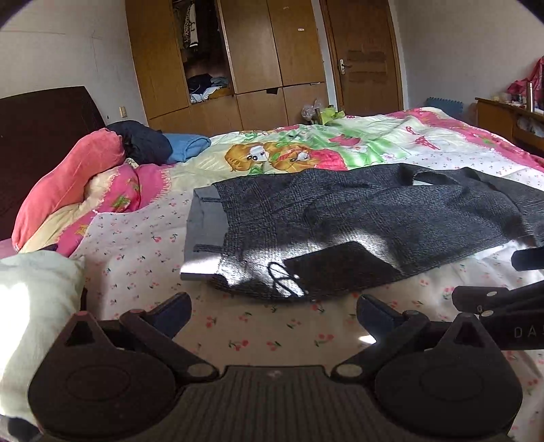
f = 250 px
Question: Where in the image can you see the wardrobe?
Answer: column 238, row 57

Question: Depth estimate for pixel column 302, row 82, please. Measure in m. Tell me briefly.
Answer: The range from the camera to pixel column 302, row 82 is 1.941 m.

